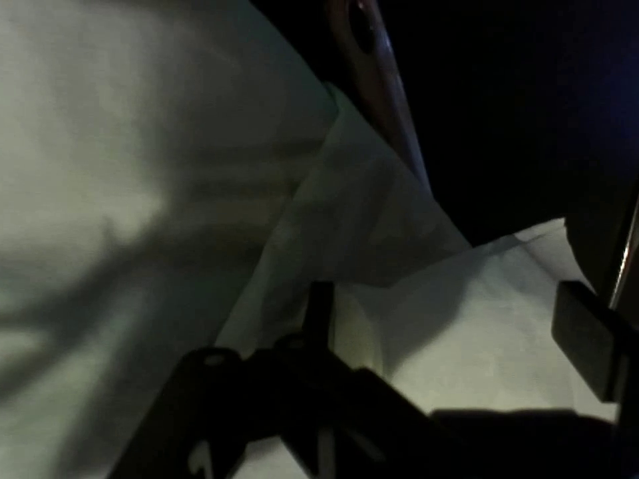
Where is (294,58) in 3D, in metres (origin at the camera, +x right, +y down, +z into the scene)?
(-0.007, -0.053, 0.143)

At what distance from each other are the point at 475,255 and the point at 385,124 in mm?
64

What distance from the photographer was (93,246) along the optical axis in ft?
0.426

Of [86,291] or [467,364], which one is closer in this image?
[86,291]

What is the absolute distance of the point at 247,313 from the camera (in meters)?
0.147

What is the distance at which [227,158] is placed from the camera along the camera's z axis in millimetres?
139

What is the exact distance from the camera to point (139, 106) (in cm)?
12.7

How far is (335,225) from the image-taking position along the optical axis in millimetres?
156

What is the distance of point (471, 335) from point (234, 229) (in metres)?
0.097

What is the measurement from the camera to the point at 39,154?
12.2 cm

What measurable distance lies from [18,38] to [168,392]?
0.085 m

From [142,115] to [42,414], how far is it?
7.9 cm

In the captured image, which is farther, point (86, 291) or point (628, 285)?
point (628, 285)

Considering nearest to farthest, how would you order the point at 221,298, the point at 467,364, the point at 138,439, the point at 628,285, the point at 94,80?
the point at 138,439 < the point at 94,80 < the point at 221,298 < the point at 467,364 < the point at 628,285

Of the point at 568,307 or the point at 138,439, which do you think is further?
the point at 568,307

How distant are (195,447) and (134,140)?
0.258ft

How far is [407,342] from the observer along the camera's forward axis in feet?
0.547

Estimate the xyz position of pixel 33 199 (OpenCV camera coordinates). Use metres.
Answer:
(-0.068, -0.010, 0.123)

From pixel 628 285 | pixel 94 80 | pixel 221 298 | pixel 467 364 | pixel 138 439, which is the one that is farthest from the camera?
pixel 628 285

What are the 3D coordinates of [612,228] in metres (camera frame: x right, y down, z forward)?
(0.182, -0.007, 0.291)

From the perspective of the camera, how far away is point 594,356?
133 millimetres

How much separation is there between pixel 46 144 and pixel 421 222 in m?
0.115

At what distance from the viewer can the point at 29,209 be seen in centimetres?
12.3
